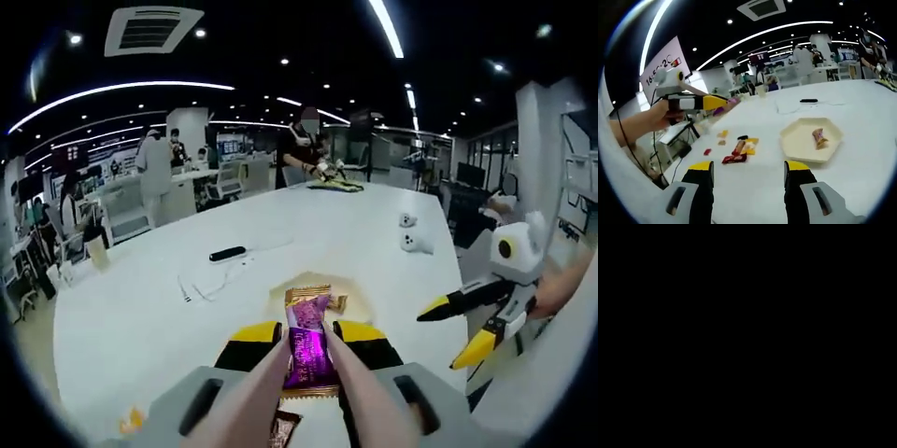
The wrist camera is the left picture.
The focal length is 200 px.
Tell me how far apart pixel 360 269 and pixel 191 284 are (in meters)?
0.452

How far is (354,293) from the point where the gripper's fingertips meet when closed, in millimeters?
315

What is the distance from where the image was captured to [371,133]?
1.793 metres

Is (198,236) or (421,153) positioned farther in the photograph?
(421,153)

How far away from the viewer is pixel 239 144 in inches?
189.58

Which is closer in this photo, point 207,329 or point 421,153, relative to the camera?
point 207,329

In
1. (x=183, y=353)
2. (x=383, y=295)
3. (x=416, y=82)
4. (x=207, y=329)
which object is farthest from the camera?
(x=416, y=82)

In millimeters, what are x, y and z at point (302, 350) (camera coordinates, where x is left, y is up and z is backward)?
(0, -62, -88)

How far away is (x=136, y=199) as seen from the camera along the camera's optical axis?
3.880ft

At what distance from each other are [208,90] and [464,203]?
5960mm

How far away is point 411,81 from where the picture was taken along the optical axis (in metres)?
2.784

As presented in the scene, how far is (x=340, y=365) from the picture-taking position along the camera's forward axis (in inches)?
2.55

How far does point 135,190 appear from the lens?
1157mm

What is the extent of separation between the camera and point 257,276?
492mm

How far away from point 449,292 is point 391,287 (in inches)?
6.67

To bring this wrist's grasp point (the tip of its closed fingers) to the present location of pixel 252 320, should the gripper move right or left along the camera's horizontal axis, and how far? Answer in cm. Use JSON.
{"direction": "left", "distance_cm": 9.9}

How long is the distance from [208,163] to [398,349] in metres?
4.175

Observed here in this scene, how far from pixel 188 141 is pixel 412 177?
596.7 cm

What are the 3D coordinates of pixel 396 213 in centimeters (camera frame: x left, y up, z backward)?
(-50.2, 8.8, -98.5)

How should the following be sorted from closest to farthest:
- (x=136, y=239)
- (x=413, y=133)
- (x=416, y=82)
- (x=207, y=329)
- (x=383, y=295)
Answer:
(x=207, y=329), (x=383, y=295), (x=136, y=239), (x=416, y=82), (x=413, y=133)

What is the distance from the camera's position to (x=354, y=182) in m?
1.808

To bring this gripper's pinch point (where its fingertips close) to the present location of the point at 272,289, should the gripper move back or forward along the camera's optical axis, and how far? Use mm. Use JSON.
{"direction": "forward", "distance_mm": 274}

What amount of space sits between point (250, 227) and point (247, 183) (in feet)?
12.816

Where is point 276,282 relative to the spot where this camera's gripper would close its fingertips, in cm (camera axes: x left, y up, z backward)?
(6.6, -8.0, -34.8)

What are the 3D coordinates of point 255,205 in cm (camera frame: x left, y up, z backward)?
(26.5, 13.0, -106.1)

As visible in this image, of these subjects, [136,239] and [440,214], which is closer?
[136,239]

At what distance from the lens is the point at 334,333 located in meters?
0.091
